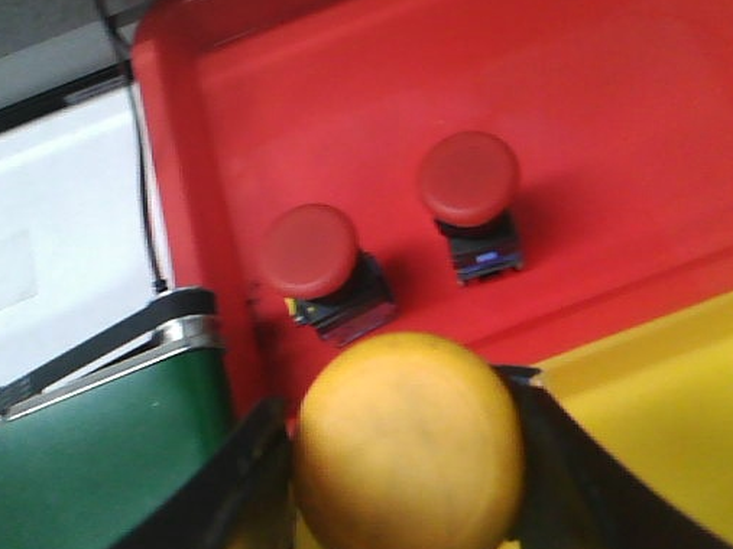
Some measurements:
Tell which is farther away: the yellow button at pixel (406, 465) or pixel (78, 273).
Options: pixel (78, 273) | the yellow button at pixel (406, 465)
Answer:
pixel (78, 273)
Tell which is farther away: the yellow tray at pixel (717, 416) or the red tray at pixel (659, 84).
Options: the red tray | the yellow tray
Answer:
the red tray
Tell which is farther away: pixel (78, 185) or pixel (148, 331).
Options: pixel (148, 331) | pixel (78, 185)
Answer:
pixel (78, 185)
Tell which is farther away: pixel (717, 350) or pixel (563, 143).
Options: pixel (563, 143) | pixel (717, 350)
Answer:
pixel (563, 143)
